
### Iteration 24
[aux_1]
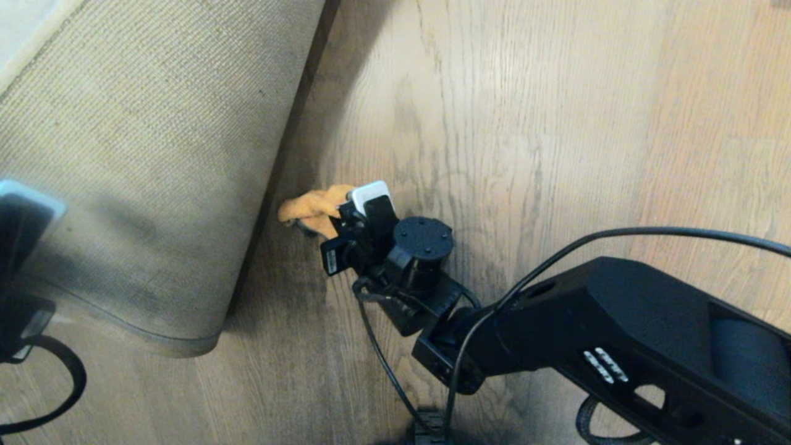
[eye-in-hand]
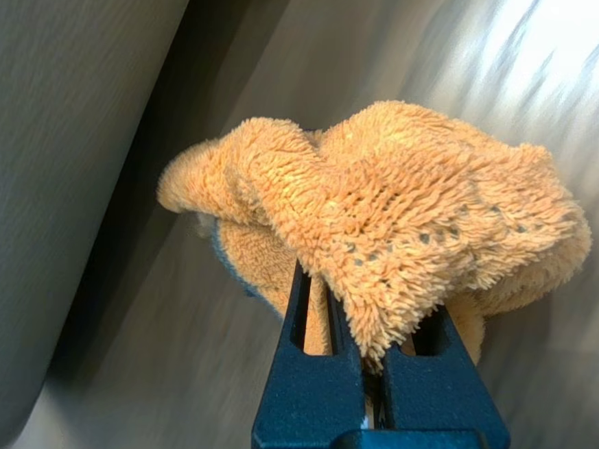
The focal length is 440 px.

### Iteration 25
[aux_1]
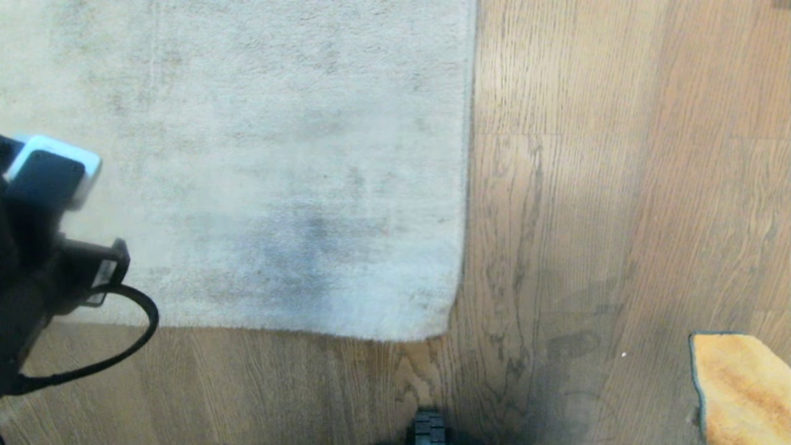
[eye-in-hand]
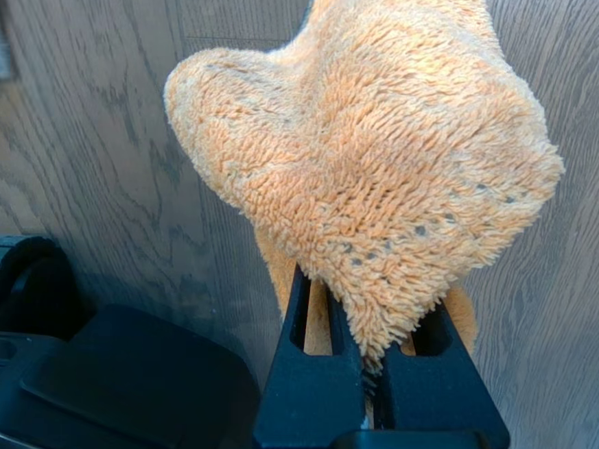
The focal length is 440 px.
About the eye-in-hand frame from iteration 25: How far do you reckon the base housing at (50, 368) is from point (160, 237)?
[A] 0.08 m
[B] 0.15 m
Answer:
B
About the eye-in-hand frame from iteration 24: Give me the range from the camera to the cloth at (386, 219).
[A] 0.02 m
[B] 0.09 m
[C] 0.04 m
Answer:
B
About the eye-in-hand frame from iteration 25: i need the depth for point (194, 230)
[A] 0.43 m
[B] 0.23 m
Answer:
A
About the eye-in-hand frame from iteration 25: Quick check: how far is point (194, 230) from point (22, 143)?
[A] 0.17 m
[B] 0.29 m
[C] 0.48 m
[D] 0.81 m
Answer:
A
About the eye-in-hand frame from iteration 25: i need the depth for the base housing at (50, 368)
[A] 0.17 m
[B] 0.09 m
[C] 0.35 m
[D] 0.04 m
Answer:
C
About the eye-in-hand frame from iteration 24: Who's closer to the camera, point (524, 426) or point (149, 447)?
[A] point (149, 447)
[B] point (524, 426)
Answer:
B
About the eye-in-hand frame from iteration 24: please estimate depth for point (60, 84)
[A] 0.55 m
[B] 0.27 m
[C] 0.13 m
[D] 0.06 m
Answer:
C
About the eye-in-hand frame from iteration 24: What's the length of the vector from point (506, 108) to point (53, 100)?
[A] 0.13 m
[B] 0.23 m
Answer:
A
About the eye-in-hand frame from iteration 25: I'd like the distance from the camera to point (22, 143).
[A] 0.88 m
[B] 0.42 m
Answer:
B
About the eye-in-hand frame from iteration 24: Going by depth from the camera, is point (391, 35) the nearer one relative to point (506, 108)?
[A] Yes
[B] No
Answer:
B
